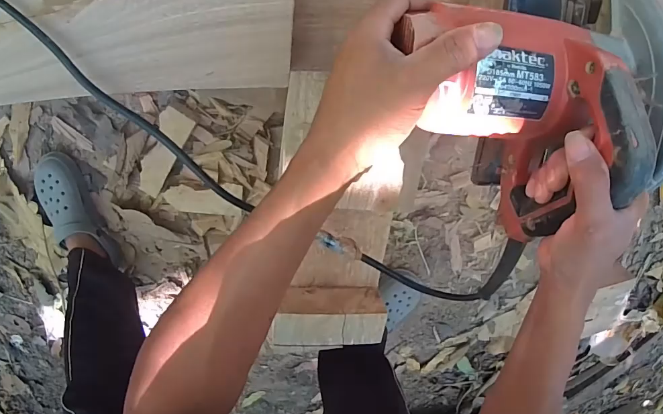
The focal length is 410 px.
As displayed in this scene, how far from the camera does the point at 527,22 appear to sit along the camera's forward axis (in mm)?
234

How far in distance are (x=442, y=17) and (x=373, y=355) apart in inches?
26.80

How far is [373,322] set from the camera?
2.020 feet

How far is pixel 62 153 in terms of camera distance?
0.685 meters

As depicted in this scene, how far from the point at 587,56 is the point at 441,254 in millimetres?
702

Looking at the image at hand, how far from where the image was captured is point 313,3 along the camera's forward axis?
0.346 meters

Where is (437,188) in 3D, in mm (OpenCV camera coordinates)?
(213, -36, 812)

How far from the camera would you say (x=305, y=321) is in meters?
0.595

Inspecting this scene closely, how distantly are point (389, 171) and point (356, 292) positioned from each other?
0.234 m

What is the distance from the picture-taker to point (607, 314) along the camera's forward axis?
885 millimetres

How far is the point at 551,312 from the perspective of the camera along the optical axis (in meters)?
0.268

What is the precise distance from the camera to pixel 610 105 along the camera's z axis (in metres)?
0.201

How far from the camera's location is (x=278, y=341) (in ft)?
1.973

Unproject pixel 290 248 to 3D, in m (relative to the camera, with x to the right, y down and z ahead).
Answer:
(-0.025, 0.025, 0.251)

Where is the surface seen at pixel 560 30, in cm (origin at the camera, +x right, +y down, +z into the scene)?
(15.8, -12.5, 23.7)
